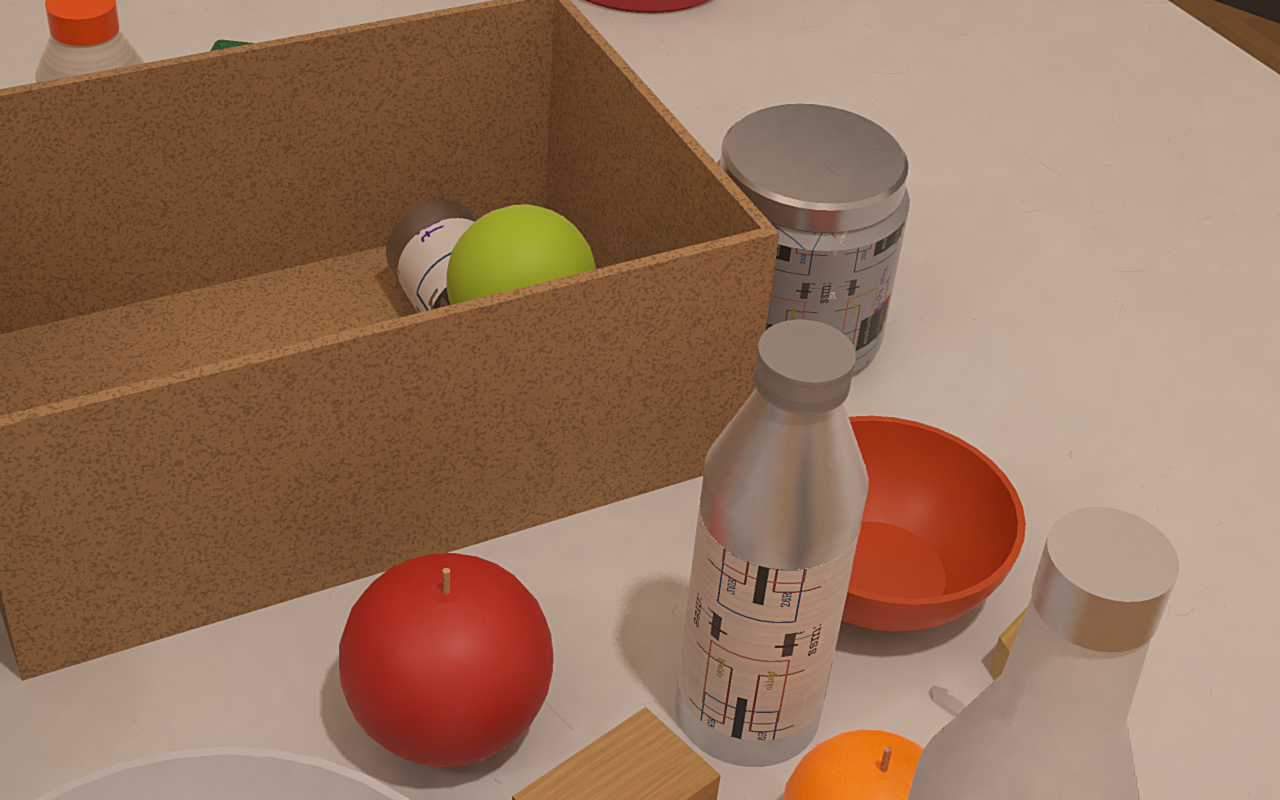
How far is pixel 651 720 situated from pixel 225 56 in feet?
1.126

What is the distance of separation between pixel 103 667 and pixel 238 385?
12.8cm

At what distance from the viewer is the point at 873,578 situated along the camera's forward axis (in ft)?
2.355

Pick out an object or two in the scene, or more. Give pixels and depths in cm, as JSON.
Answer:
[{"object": "bowl", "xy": [928, 527], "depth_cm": 73.6}]

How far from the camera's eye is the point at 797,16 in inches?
41.70

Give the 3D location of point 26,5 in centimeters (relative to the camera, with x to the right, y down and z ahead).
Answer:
(-34.1, -21.9, 101.0)

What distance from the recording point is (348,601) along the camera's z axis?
69.5cm

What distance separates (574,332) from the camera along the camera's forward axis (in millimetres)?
673

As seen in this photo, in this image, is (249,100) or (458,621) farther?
(249,100)

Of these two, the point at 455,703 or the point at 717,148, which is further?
the point at 717,148

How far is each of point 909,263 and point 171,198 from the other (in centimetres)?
34.8

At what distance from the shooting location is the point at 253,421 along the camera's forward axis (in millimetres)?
629

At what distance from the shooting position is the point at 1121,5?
1.096 m

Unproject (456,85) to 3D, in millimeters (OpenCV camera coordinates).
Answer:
(-83, -142, 822)

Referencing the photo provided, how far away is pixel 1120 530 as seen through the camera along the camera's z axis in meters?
0.420

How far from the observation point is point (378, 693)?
602 mm

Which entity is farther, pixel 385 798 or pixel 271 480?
pixel 271 480

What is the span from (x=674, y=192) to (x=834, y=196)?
6.6cm
